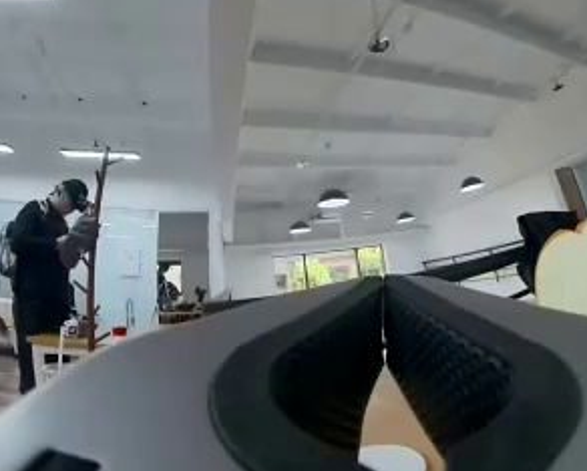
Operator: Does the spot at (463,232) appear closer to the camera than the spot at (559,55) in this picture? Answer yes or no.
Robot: No.
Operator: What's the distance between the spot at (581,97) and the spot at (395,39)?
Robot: 4.49 metres.
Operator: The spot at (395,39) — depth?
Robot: 3.06 metres.
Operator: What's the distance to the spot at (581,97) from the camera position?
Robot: 3.77 metres.
